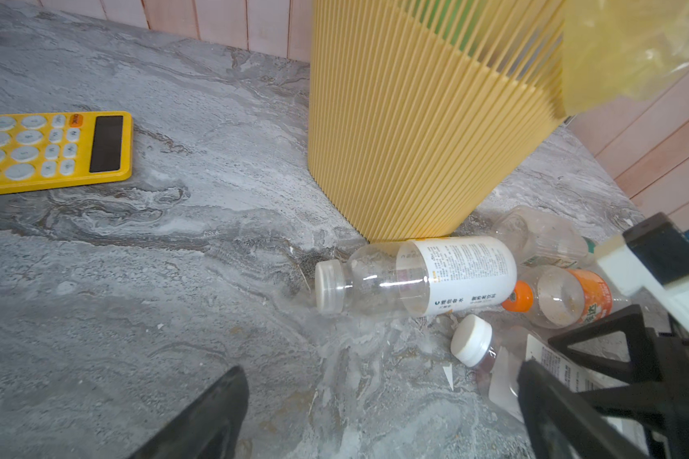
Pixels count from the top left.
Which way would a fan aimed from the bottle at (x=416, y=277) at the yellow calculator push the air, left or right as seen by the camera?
left
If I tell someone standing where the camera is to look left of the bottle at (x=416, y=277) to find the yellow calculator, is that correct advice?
yes
